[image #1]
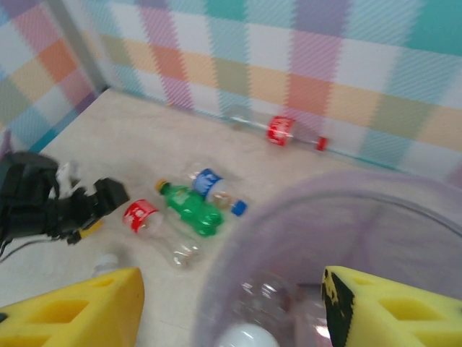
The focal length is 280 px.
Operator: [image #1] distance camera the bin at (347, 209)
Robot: 25.8 centimetres, roughly.
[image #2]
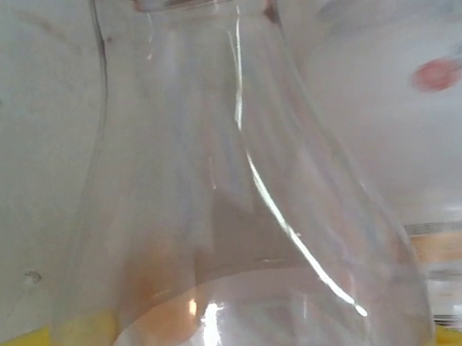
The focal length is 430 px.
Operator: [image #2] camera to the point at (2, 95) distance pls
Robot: Around 9.9 centimetres.
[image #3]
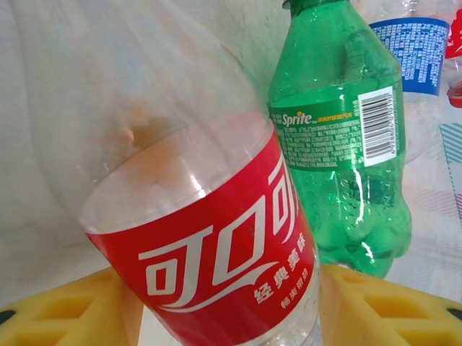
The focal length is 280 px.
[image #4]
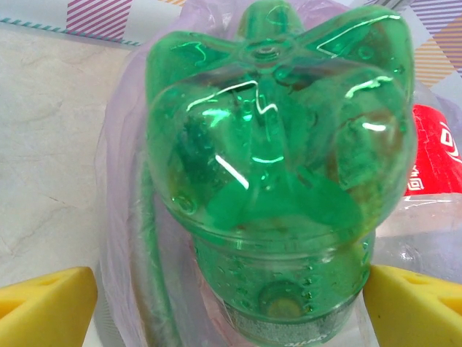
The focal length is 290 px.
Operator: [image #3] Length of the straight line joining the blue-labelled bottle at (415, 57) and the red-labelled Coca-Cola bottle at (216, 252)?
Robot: 16.8 centimetres or so.
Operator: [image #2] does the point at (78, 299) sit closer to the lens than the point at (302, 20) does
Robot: Yes
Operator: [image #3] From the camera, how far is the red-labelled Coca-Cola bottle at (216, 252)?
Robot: Close to 6.4 centimetres.
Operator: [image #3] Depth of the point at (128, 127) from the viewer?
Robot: That's 10.5 centimetres.
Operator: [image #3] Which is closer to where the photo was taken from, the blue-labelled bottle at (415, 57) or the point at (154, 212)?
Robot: The point at (154, 212) is closest.
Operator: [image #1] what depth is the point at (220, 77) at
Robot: 65.8 centimetres.
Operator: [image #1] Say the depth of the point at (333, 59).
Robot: About 49.8 centimetres.
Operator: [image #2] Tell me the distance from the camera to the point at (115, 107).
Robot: The depth is 11.1 centimetres.
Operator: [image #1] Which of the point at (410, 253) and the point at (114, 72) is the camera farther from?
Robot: The point at (114, 72) is further away.
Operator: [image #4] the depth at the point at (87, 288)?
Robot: Close to 8.8 centimetres.
